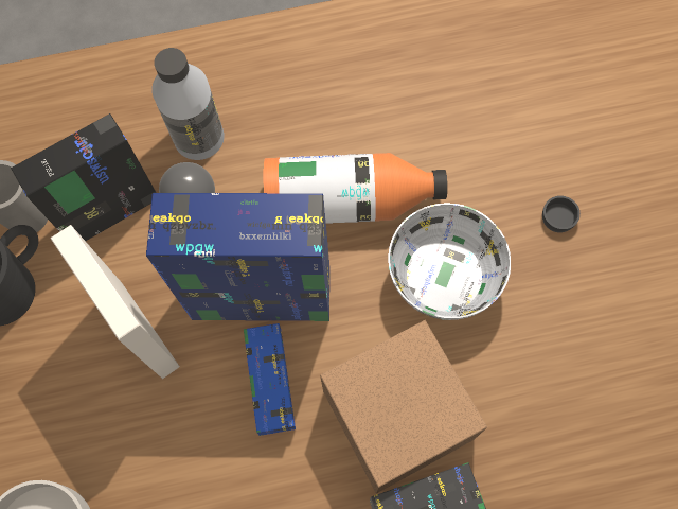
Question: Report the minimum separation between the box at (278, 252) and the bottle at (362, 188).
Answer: around 3.8 centimetres

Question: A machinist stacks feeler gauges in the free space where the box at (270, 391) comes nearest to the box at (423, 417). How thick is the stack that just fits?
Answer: around 3.2 centimetres

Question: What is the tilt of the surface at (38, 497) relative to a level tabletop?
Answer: around 0 degrees

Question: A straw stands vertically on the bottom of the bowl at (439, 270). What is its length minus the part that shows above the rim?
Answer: around 4.6 centimetres

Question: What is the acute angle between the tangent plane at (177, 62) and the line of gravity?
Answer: around 90 degrees

